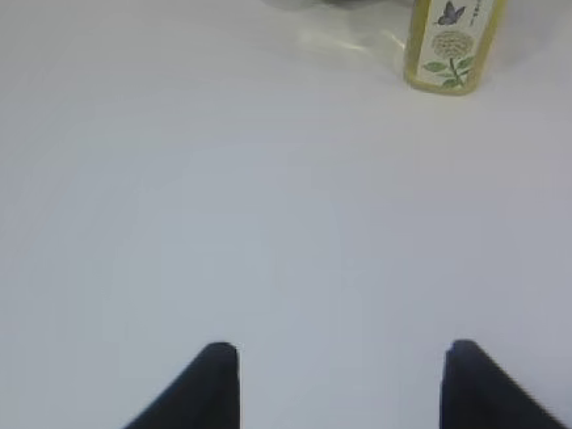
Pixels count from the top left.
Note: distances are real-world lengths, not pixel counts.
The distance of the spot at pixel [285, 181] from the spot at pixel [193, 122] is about 0.080 m.
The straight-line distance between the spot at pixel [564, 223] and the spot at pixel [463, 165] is 0.073 m.
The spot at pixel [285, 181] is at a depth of 0.416 m.
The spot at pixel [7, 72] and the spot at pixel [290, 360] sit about 0.295 m from each other.
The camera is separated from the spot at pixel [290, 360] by 0.348 m.
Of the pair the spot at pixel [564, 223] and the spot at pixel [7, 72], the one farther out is the spot at pixel [7, 72].
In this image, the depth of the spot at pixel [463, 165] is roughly 0.422 m.
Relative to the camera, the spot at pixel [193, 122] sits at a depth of 0.445 m.
